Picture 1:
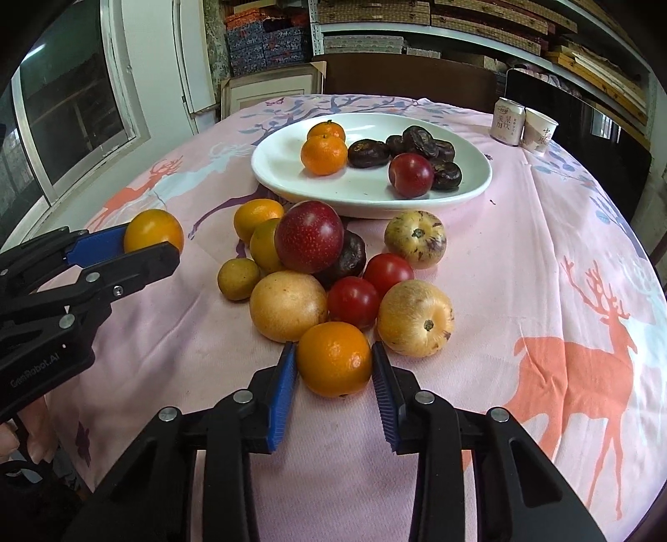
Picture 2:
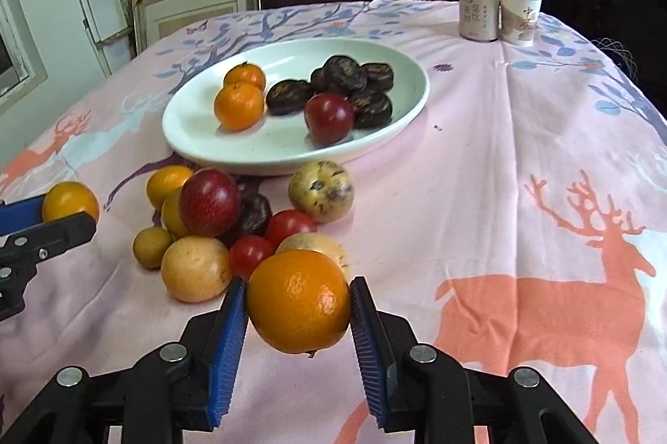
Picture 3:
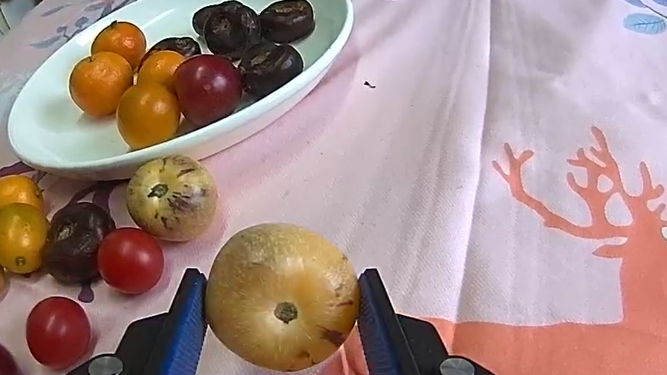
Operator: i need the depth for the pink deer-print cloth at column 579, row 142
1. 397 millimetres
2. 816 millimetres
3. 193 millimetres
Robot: 3
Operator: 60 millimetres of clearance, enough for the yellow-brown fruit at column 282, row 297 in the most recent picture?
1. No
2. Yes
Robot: 2
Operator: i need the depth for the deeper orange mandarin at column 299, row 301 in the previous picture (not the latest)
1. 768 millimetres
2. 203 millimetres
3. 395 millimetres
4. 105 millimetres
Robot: 4
